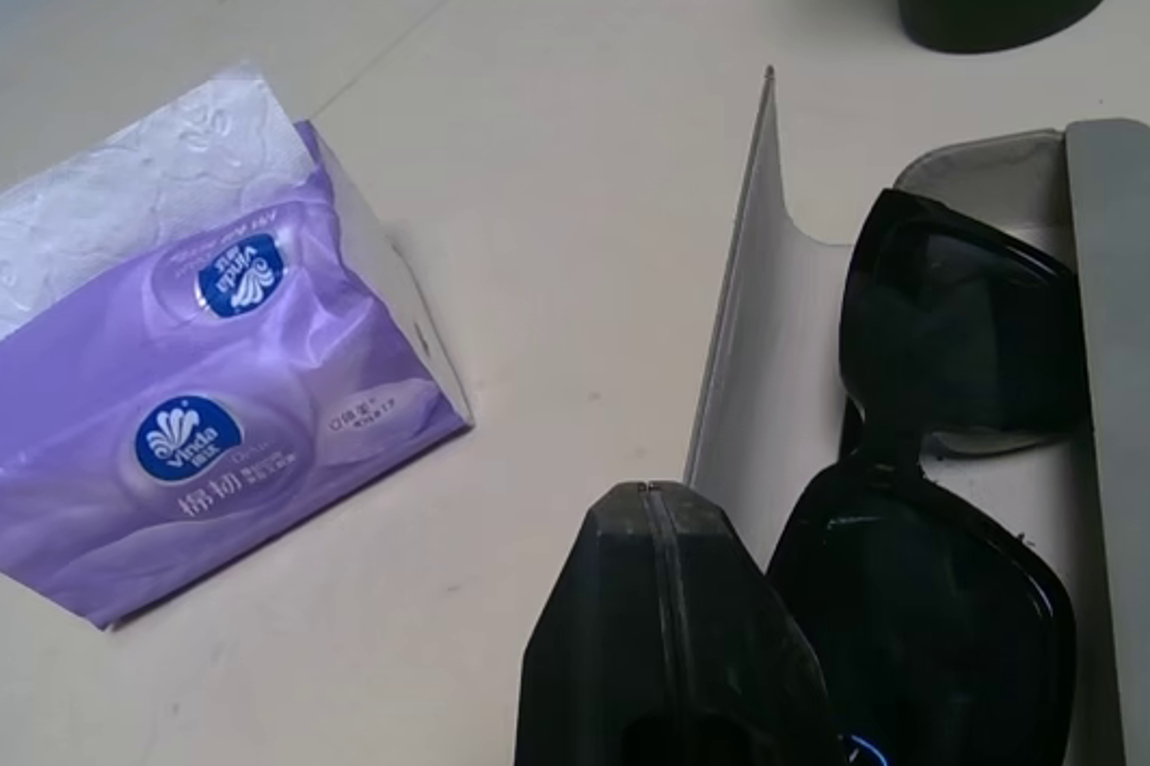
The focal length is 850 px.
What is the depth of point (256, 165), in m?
0.212
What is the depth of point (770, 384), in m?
0.193
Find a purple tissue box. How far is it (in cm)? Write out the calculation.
Location: (243, 373)
Edge pixels: (89, 281), (267, 537)
Apparent size = √((267 - 89)² + (537 - 281)²) = 312 px
Real size ≈ 7.8 cm
Depth = focal length × real size / apparent size = 850 × 7.8 / 312 = 21.2 cm
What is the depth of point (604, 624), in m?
0.085
